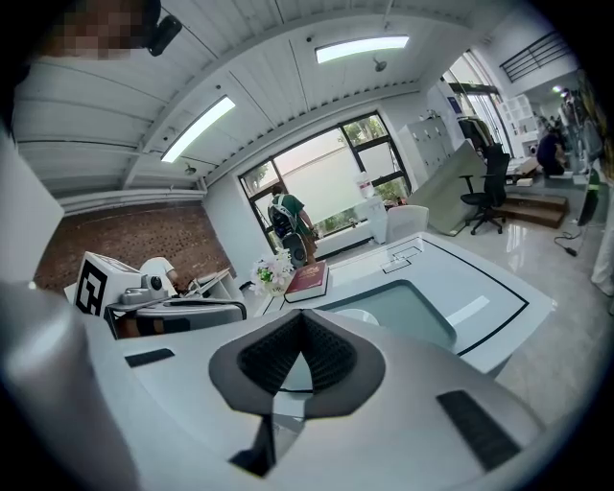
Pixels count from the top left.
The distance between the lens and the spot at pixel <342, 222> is 3.25 m.
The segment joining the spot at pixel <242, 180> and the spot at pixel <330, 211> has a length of 2.31 m.
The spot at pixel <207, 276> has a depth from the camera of 2.22 m.
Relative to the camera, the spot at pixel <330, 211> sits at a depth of 3.22 m.
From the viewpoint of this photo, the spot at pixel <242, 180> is 3.31 m away.
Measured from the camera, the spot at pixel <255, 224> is 3.36 m away.
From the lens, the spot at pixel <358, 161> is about 2.79 m away.
